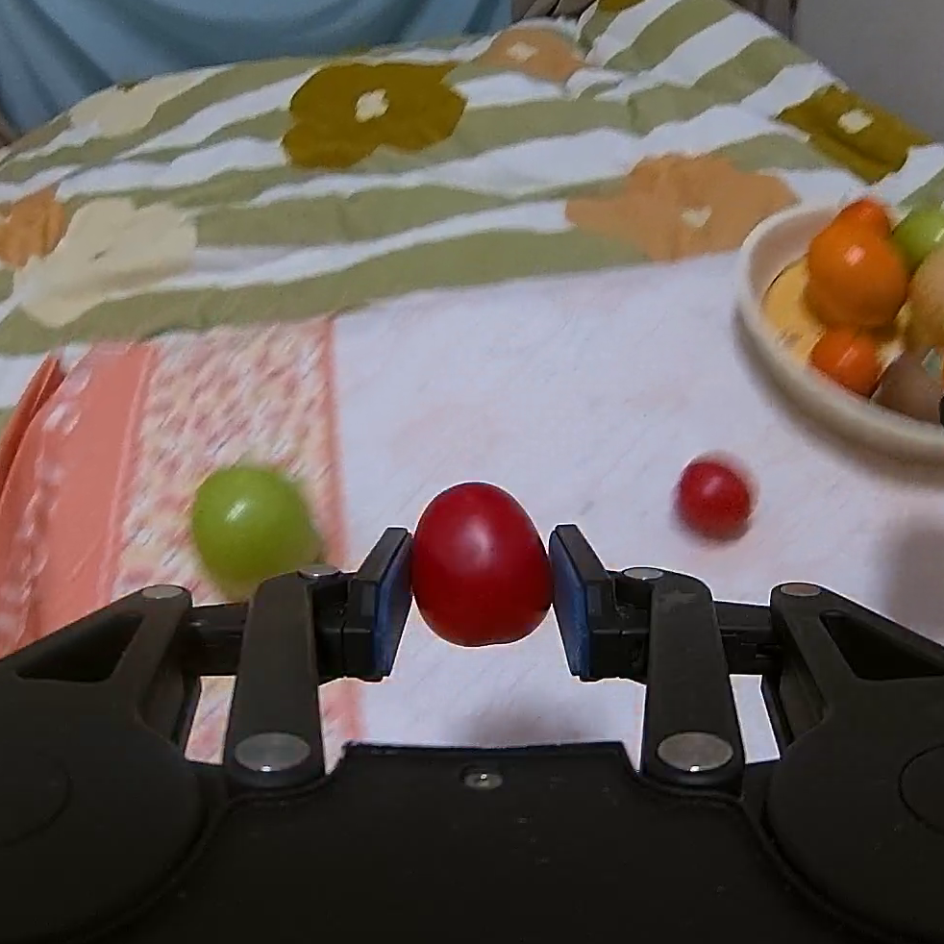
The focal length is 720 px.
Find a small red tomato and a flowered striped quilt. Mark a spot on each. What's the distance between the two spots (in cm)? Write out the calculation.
Small red tomato: pixel (711, 489), depth ~ 27.5 cm
Flowered striped quilt: pixel (641, 130), depth ~ 87.5 cm
Offset in the image plane ~ 38.7 cm
Depth offset = 87.5 - 27.5 = 60.0 cm
Total distance = sqrt(offset in the image plane**2 + depth offset**2) = sqrt(38.7**2 + 60.0**2) = 71.4 cm
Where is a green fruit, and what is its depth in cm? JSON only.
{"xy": [252, 524], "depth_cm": 25.4}
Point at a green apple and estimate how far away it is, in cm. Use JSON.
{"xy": [925, 229], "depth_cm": 35.2}
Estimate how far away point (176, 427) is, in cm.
35.2
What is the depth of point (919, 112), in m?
1.083
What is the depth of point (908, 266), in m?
0.359
